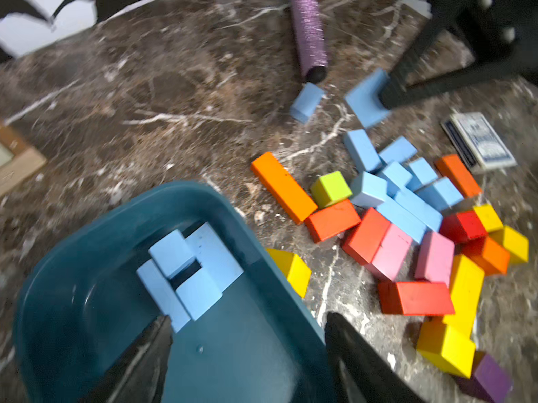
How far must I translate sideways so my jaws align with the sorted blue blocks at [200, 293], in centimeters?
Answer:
3.9 left
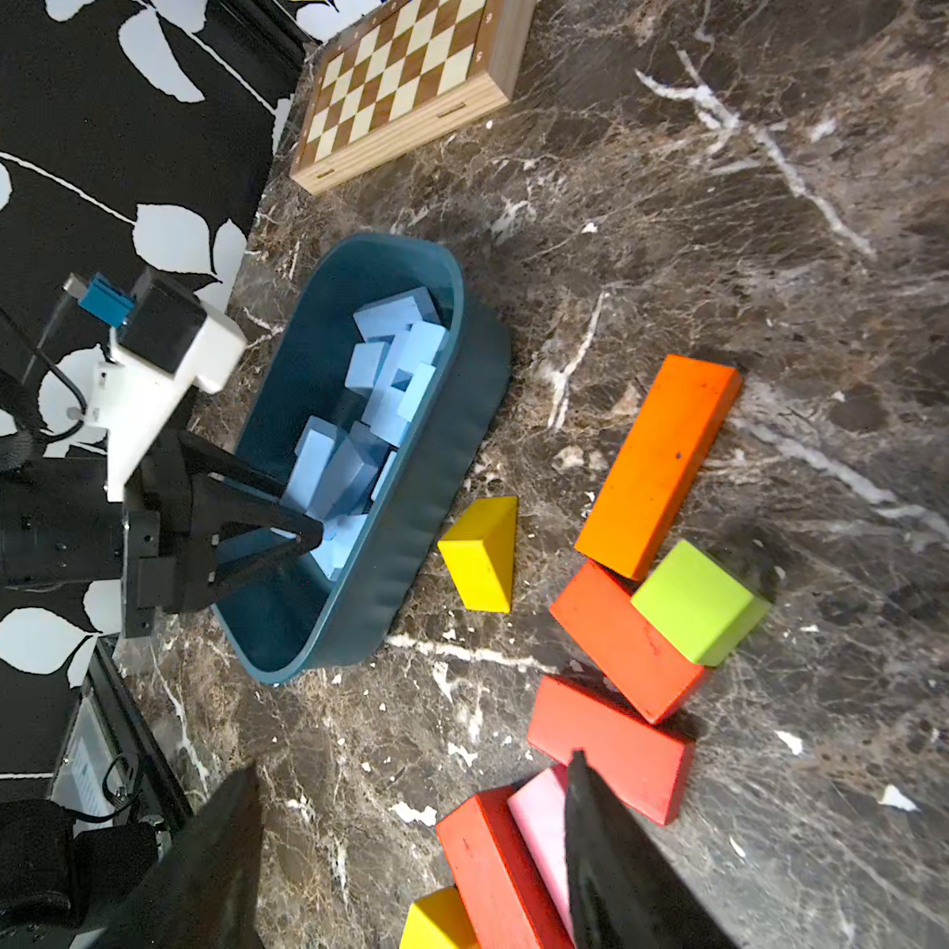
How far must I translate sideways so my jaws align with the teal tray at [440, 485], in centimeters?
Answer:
1.8 right
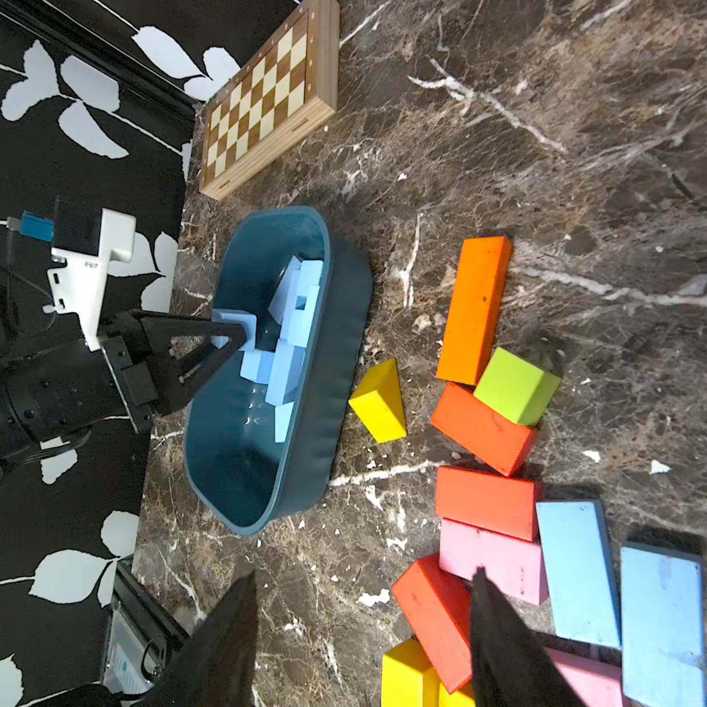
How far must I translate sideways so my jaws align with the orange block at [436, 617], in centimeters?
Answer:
4.3 right
